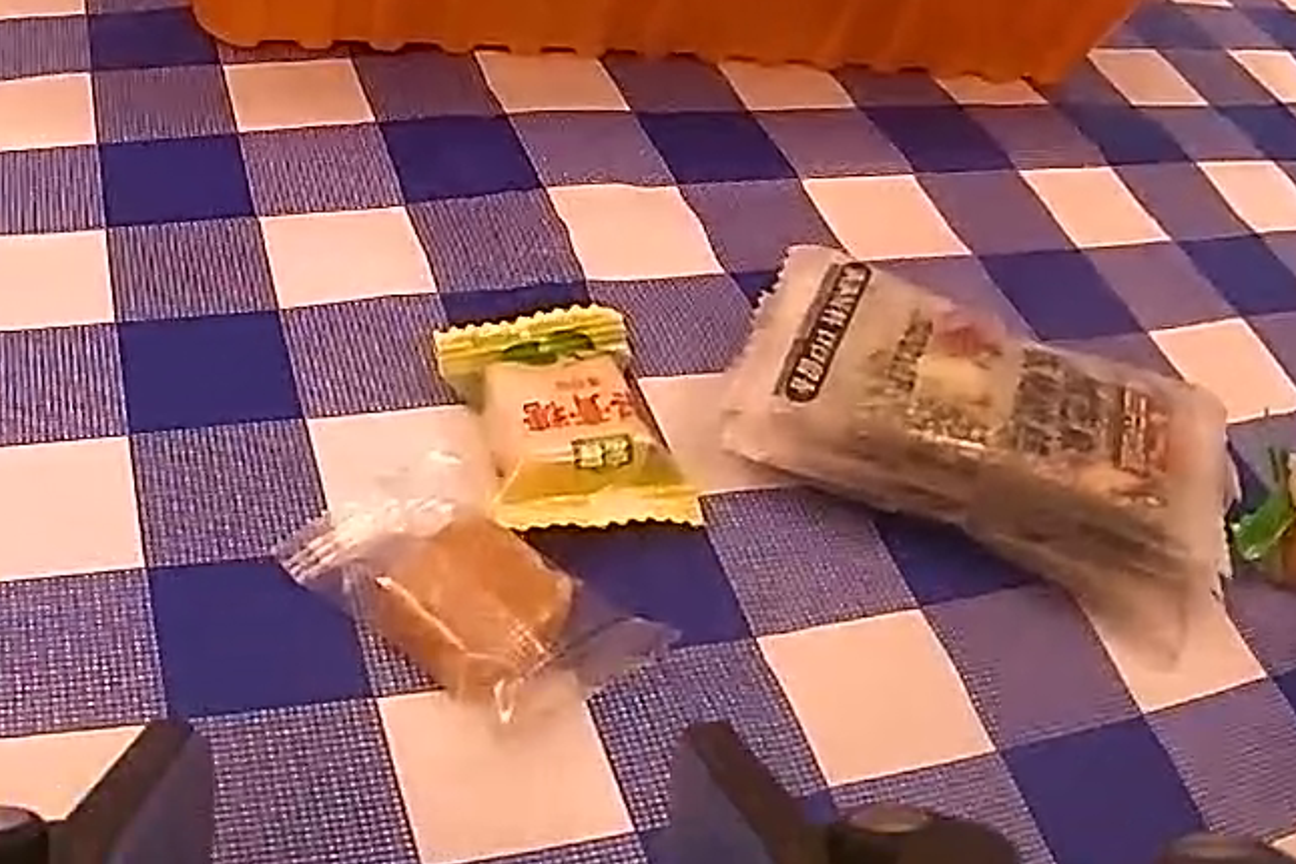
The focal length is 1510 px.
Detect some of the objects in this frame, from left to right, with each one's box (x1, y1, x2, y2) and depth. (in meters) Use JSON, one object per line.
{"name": "clear plastic snack packet", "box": [279, 453, 672, 726], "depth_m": 0.206}
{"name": "clear wrapped brown candy", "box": [361, 513, 576, 706], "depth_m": 0.202}
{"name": "yellow candy packet", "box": [433, 305, 702, 531], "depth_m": 0.227}
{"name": "clear plastic snack packet", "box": [724, 245, 1230, 647], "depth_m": 0.216}

